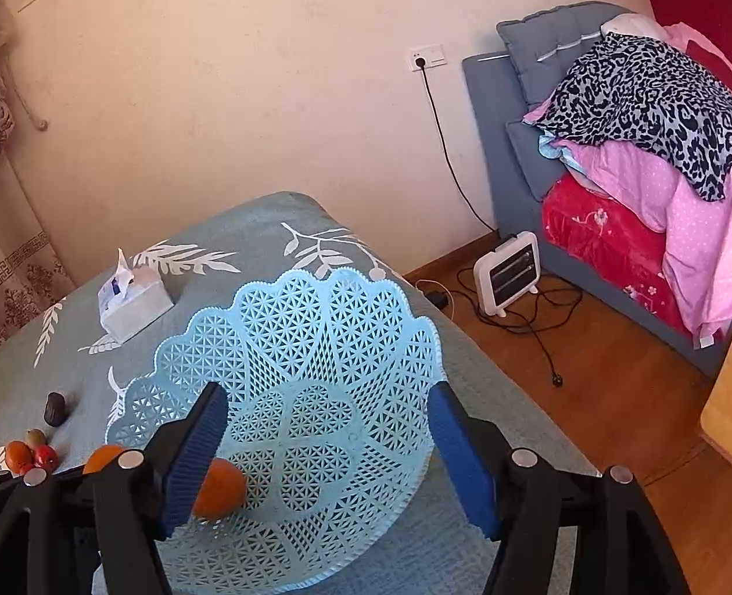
What distance is the surface at (197, 215) from the camera at? [inches] No need to be exact. Format: JSON
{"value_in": 43}
What distance is the surface at (78, 463) from the camera at? [inches] No need to be exact. Format: JSON
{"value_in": 9}
What distance is the surface at (45, 331) from the camera at? [inches] No need to be exact. Format: JSON
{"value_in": 18}
What distance is the surface at (424, 323) from the camera at? [inches] No need to be exact. Format: JSON
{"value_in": 7}
What distance is the surface at (124, 72) from the camera at? [inches] No need to be exact. Format: JSON
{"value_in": 31}
What distance is the surface at (423, 10) from the camera at? [inches] No need to be exact. Format: JSON
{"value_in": 42}
